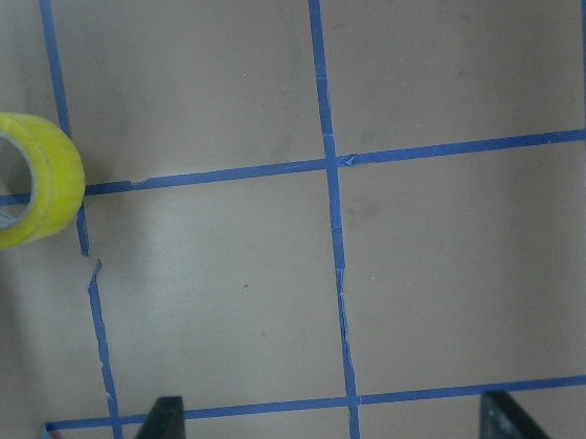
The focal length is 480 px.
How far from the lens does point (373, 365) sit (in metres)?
0.479

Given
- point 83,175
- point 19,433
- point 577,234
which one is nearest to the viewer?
point 83,175

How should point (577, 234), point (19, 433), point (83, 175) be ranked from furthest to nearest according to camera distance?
point (19, 433)
point (577, 234)
point (83, 175)

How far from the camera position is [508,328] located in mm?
468

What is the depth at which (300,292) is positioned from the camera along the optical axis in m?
0.470

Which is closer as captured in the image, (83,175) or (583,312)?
(83,175)

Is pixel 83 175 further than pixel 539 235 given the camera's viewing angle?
No

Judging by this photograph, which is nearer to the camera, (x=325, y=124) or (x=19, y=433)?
(x=325, y=124)

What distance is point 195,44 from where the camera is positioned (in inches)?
17.28

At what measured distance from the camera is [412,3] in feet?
1.400

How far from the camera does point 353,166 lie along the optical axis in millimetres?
450

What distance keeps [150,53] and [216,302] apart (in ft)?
0.790

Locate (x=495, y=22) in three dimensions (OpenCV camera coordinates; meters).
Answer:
(0.179, -0.174, 0.427)

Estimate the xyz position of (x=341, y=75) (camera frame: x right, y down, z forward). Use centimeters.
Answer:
(4.4, -13.0, 43.8)

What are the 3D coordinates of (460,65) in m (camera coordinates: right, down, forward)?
(0.150, -0.138, 0.433)

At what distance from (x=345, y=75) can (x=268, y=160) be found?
10.4cm

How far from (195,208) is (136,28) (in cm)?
17.0

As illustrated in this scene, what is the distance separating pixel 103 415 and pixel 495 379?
0.400 metres

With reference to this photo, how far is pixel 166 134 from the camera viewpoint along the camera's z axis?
1.484 feet

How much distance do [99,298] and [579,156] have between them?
475mm

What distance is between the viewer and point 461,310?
467mm

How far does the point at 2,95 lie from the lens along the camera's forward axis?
1.485 feet

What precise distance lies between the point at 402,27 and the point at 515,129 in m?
0.138
